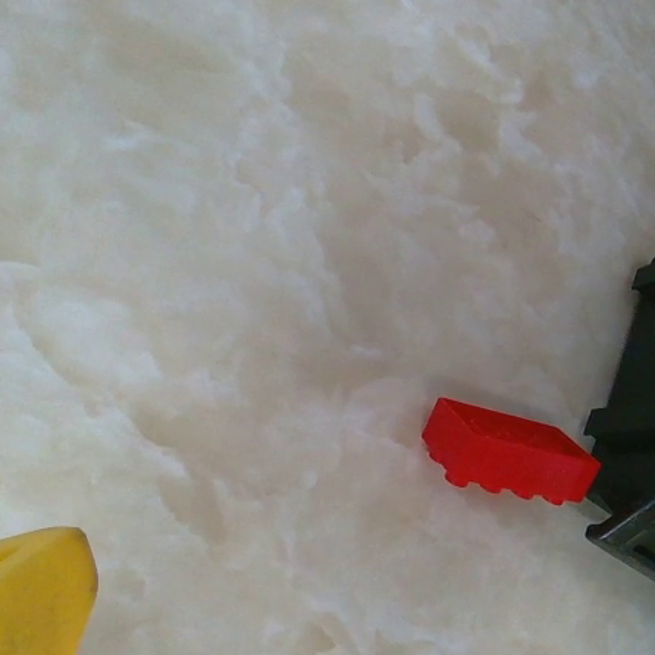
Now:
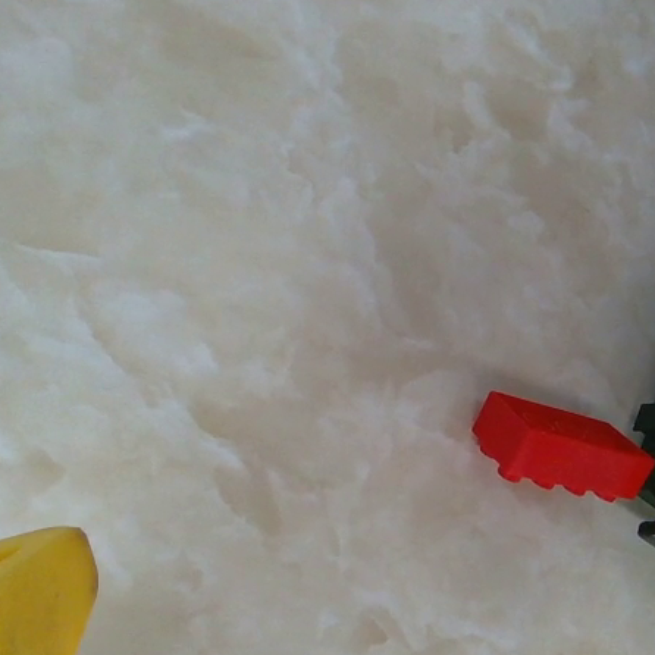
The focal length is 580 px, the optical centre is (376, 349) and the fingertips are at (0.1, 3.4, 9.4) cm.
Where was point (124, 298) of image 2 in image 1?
[65, 307]
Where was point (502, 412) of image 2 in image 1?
[450, 418]
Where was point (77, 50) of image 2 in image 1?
[19, 60]
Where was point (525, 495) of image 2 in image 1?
[474, 500]
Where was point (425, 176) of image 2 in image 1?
[375, 187]
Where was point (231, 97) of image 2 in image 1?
[178, 108]
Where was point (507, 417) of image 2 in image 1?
[455, 423]
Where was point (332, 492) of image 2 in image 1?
[279, 499]
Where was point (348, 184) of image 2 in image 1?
[297, 194]
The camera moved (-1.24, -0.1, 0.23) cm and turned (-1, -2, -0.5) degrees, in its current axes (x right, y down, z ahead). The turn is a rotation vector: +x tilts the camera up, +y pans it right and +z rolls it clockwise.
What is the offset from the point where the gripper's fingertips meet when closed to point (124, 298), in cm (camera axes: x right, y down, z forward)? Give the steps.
Same point in image 1: (65, 307)
Lens distortion: small
Without the rotation = (65, 307) rotated by (1, 2, 0.5) degrees = (91, 295)
Disparity in x = 91 - 124 = -33 px
Pixels from centre = 91 - 376 = -285 px
Depth = (focal length * move right - pixels from centre * move ahead) / disparity = (580 * (-1.24) - (-285) * 0.23) / (-33) = (-719.2 - (-65.55)) / (-33) = -653.65 / (-33) = 19.8 cm
Right of the camera = (x - centre x) * depth / focal length = (124 - 376) * 19.8 / 580 = -8.6 cm
Down from the camera = (y - centre y) * depth / focal length = (298 - 349) * 19.8 / 580 = -1.7 cm
Offset = (right, down, depth) - fingertips = (-8.6, -1.7, 19.8) - (0.1, 3.4, 9.4) = (-8.7, -5.1, 10.4) cm
Would closing now pinch that exact spot? no
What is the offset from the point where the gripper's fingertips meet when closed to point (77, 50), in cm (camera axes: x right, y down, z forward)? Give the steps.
Same point in image 1: (19, 60)
Lens distortion: small
Without the rotation = (19, 60) rotated by (1, 2, 0.5) degrees = (46, 50)
Disparity in x = 46 - 77 = -31 px
Pixels from centre = 46 - 376 = -330 px
Depth = (focal length * move right - pixels from centre * move ahead) / disparity = (580 * (-1.24) - (-330) * 0.23) / (-31) = (-719.2 - (-75.9)) / (-31) = -643.3 / (-31) = 20.8 cm
Right of the camera: about -10.9 cm
Down from the camera: about -10.9 cm
Offset = (right, down, depth) - fingertips = (-10.9, -10.9, 20.8) - (0.1, 3.4, 9.4) = (-11.0, -14.3, 11.4) cm
Would closing now pinch that exact spot? no
